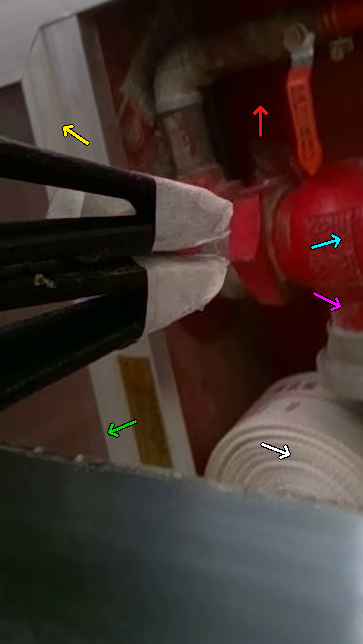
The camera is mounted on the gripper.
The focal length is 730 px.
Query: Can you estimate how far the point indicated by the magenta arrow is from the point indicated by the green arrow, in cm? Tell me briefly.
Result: About 23.1 centimeters, straight-line.
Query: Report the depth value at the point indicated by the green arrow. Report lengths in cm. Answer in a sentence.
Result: I'd say 64.7 centimeters.
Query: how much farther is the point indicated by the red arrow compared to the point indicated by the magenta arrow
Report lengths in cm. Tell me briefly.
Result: 9.2 centimeters, approximately.
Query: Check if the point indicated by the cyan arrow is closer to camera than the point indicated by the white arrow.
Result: yes
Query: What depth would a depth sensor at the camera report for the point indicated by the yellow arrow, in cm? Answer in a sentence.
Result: The point indicated by the yellow arrow sits about 56.3 centimeters away.
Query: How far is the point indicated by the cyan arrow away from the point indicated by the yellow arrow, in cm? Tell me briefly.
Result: 23.0 centimeters or so.
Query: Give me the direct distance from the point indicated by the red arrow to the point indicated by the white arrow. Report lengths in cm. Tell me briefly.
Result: Approximately 28.7 centimeters.
